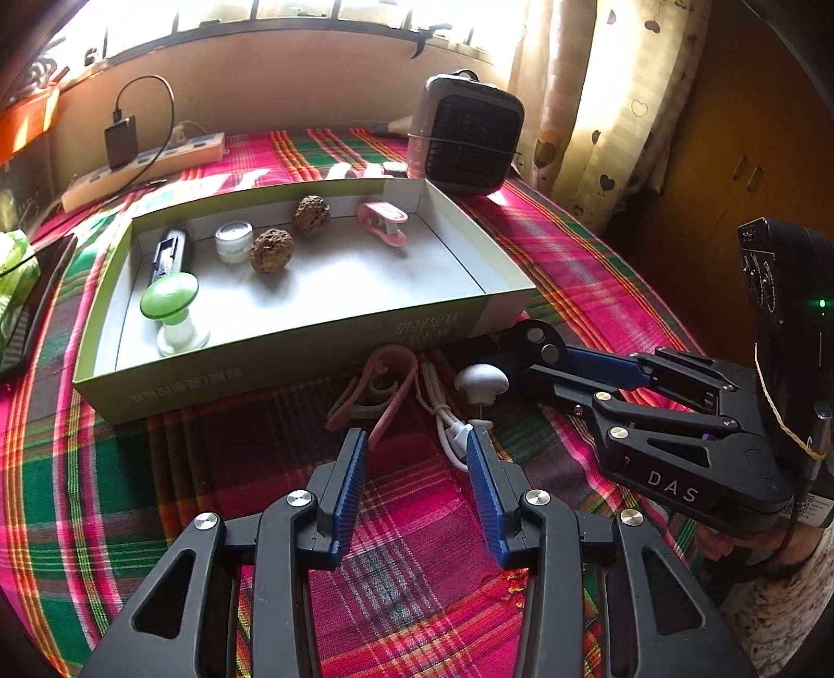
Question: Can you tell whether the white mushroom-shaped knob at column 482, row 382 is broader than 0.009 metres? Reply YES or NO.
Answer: YES

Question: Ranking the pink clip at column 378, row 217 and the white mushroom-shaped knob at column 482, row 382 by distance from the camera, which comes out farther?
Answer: The pink clip

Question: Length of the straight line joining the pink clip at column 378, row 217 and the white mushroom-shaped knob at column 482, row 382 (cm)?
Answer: Roughly 14.8 centimetres

